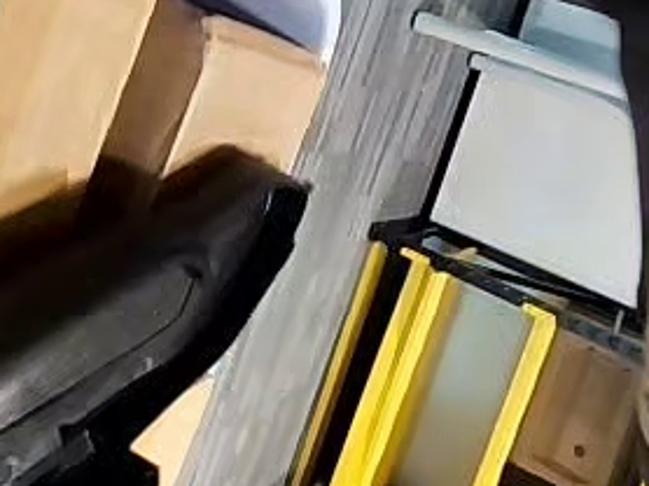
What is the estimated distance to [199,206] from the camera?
352 mm

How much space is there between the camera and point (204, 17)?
0.32m

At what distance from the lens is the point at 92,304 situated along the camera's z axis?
0.955ft

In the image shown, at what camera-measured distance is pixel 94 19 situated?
268 mm

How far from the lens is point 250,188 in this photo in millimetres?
387

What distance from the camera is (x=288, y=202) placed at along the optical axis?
16.98 inches

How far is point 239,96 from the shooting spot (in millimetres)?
363

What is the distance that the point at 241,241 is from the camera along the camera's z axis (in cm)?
40.9

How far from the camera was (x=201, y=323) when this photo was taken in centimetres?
40.7

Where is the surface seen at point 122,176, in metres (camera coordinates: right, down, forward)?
(-0.092, -0.032, 0.336)
